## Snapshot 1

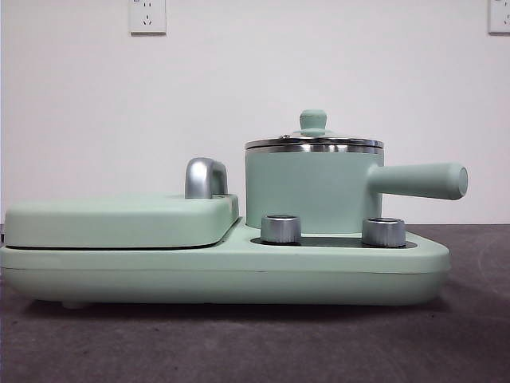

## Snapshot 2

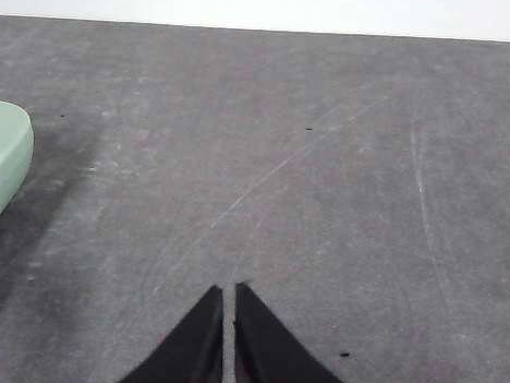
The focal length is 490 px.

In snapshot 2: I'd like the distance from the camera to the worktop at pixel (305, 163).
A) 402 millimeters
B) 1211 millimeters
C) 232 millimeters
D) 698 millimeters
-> A
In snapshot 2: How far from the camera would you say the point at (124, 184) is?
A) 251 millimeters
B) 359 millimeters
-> B
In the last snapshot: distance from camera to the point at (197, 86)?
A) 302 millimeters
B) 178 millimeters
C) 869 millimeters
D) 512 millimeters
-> D
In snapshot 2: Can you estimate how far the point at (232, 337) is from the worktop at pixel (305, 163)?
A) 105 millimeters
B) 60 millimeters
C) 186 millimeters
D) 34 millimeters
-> C
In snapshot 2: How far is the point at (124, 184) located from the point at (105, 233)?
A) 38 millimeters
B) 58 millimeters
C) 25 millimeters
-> B
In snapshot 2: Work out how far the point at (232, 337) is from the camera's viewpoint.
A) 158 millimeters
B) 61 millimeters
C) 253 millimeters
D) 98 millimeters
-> C
